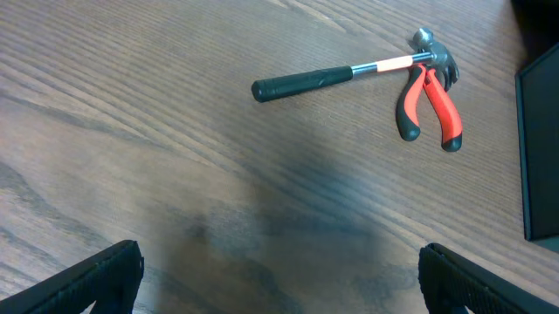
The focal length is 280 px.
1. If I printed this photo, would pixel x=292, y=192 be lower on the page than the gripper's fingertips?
no
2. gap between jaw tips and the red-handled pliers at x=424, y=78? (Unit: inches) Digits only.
8.9
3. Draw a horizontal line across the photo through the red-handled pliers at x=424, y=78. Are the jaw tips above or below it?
below
